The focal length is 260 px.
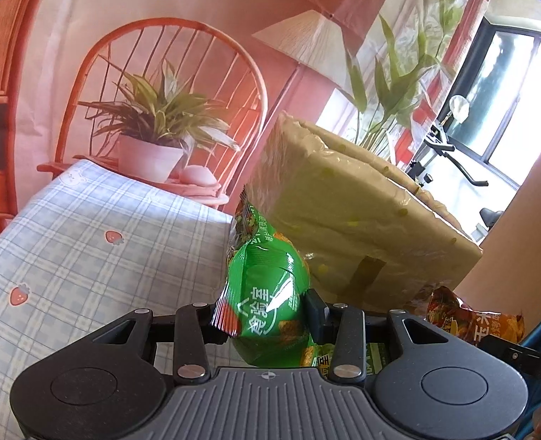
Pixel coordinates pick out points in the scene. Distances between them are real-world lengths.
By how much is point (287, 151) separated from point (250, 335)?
0.172 m

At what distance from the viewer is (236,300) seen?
0.370ft

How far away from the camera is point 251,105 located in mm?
503

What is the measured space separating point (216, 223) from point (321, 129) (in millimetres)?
236

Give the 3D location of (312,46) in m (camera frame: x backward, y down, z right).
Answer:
(-0.453, -0.356, 0.086)

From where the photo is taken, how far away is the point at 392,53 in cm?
50.5

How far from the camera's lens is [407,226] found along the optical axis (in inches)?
9.15

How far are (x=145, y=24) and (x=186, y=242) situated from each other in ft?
1.275

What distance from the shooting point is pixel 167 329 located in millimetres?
90

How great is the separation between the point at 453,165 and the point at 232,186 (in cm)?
145.3

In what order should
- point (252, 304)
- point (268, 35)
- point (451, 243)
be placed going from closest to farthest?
point (252, 304), point (451, 243), point (268, 35)

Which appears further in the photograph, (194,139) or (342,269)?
(194,139)

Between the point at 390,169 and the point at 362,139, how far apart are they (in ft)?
0.835

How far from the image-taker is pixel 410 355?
0.198 feet

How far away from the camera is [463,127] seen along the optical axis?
1464 mm

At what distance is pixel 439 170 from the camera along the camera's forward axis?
141.7 centimetres

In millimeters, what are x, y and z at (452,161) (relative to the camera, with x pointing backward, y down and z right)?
(-1277, -356, 1081)

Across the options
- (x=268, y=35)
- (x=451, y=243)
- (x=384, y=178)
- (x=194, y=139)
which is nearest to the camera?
(x=384, y=178)

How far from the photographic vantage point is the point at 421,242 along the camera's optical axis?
0.803 ft

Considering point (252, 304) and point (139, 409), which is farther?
point (252, 304)

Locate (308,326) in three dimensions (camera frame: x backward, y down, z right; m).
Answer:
(-0.115, 0.049, 0.018)

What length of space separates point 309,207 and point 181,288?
7.56 inches

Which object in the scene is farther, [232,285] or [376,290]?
[376,290]
